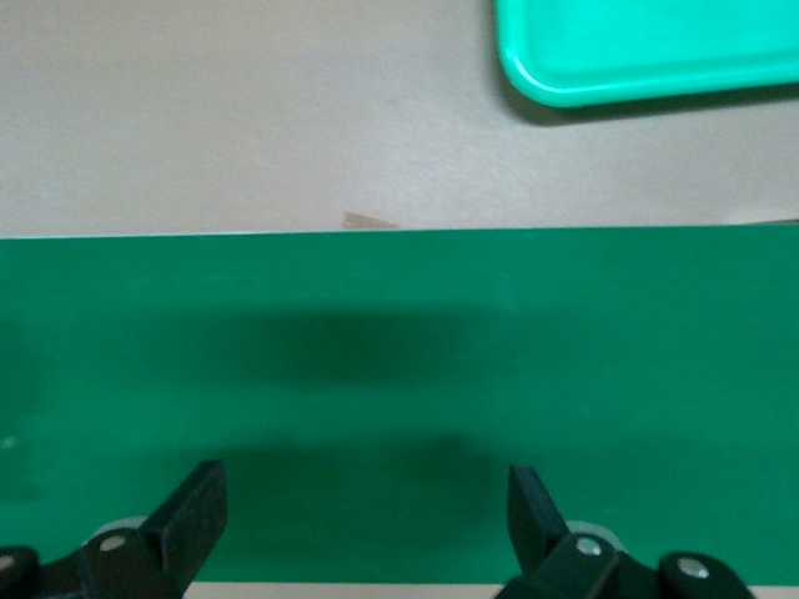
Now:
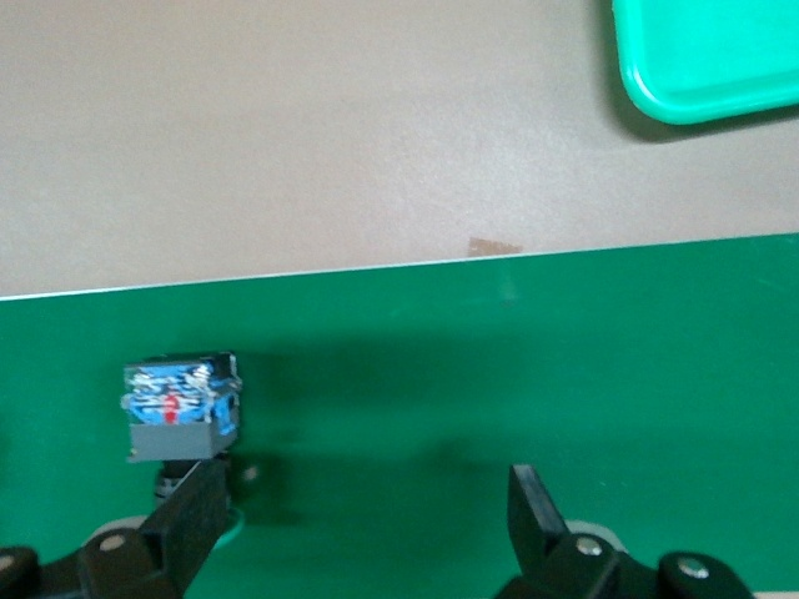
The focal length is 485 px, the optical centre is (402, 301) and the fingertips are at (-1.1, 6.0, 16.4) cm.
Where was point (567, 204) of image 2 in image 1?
[447, 183]
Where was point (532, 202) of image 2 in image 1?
[411, 179]
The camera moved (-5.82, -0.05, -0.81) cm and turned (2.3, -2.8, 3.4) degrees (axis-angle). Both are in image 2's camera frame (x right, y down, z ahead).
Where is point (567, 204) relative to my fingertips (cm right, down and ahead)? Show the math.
Match in image 1: (447, 183)
Lens distortion: small
Corrected for the turn = (447, 183) rotated by (-2.3, 2.8, -3.4) degrees = (464, 200)
Parallax in x = 464 − 567 = -103 px
Pixels from centre = 464 − 402 = 62 px
Depth = (focal length × move right − pixels from centre × move ahead) ÷ parallax = (485 × (-5.82) − 62 × (-0.81)) ÷ (-103) = (-2822.7 − (-50.22)) ÷ (-103) = -2772.48 ÷ (-103) = 26.9 cm
Right of the camera = (x − centre x) × depth ÷ focal length = (567 − 402) × 26.9 ÷ 485 = 9.2 cm
Down from the camera = (y − centre y) × depth ÷ focal length = (204 − 301) × 26.9 ÷ 485 = -5.4 cm
Offset = (right, down, depth) − fingertips = (9.2, -5.4, 26.9) − (-1.1, 6.0, 16.4) = (10.3, -11.4, 10.5) cm
Is that point where the fingertips would close? no
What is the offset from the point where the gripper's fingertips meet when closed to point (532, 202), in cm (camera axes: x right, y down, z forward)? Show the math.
Match in image 1: (411, 179)
Lens distortion: small
Corrected for the turn = (411, 179) rotated by (-2.3, 2.8, -3.4) degrees = (428, 198)
Parallax in x = 428 − 532 = -104 px
Pixels from centre = 428 − 402 = 26 px
Depth = (focal length × move right − pixels from centre × move ahead) ÷ parallax = (485 × (-5.82) − 26 × (-0.81)) ÷ (-104) = (-2822.7 − (-21.06)) ÷ (-104) = -2801.64 ÷ (-104) = 26.9 cm
Right of the camera = (x − centre x) × depth ÷ focal length = (532 − 402) × 26.9 ÷ 485 = 7.2 cm
Down from the camera = (y − centre y) × depth ÷ focal length = (202 − 301) × 26.9 ÷ 485 = -5.5 cm
Offset = (right, down, depth) − fingertips = (7.2, -5.5, 26.9) − (-1.1, 6.0, 16.4) = (8.3, -11.5, 10.5) cm
Is that point where the fingertips would close? no
